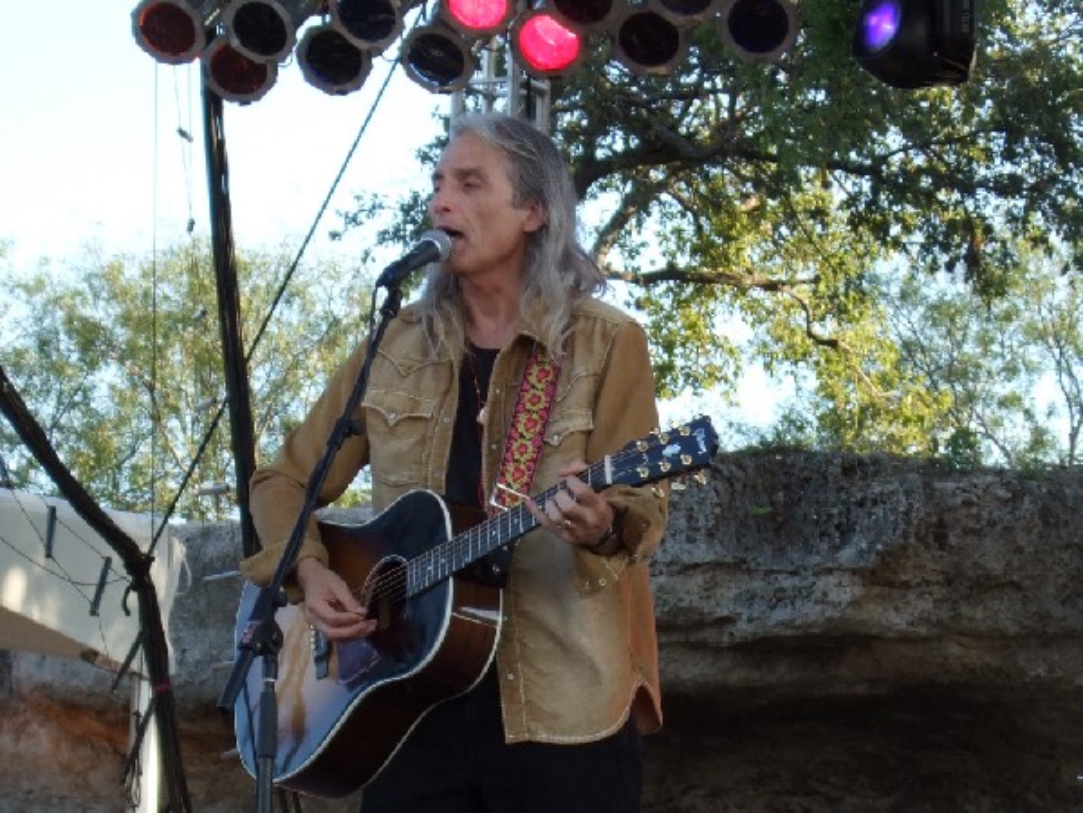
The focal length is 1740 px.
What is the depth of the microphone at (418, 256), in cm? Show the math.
Edges: (375, 284), (450, 239)
Actual span across the view ~ 18.2 cm
Apparent span = sqrt((450 - 375)**2 + (284 - 239)**2) = 87 px
Distance = focal length * actual span / apparent span = 1740 * 18.2 / 87 = 364.0 cm
